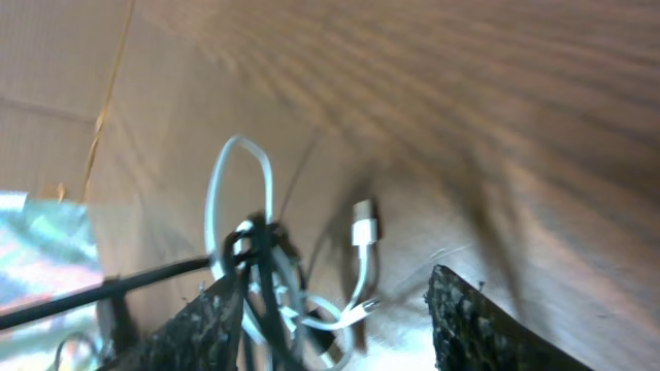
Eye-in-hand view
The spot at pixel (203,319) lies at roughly 0.079 m from the camera.
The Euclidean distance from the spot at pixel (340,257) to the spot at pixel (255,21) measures 0.248 m.
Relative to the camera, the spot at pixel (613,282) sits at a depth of 0.125 m.
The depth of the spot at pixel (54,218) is 0.778 m.
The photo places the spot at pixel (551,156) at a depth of 0.143 m.
